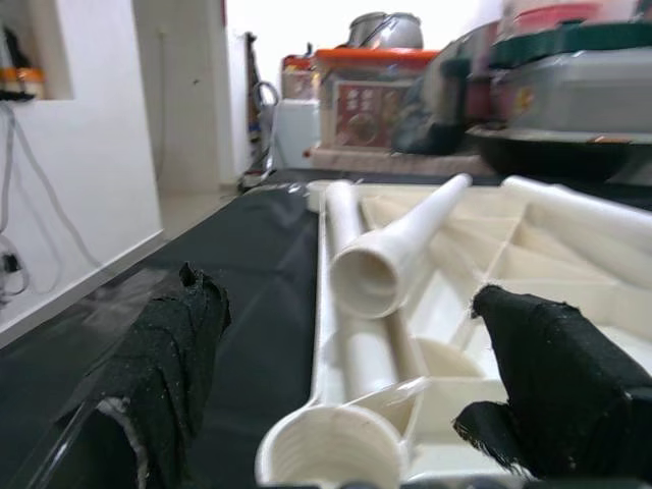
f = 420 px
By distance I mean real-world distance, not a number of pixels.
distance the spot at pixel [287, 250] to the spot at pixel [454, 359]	27.7 cm.
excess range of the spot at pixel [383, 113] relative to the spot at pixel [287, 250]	73.9 cm.
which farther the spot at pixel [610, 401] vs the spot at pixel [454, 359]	The spot at pixel [454, 359].
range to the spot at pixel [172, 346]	7.1 cm.
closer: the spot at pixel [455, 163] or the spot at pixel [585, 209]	The spot at pixel [585, 209].
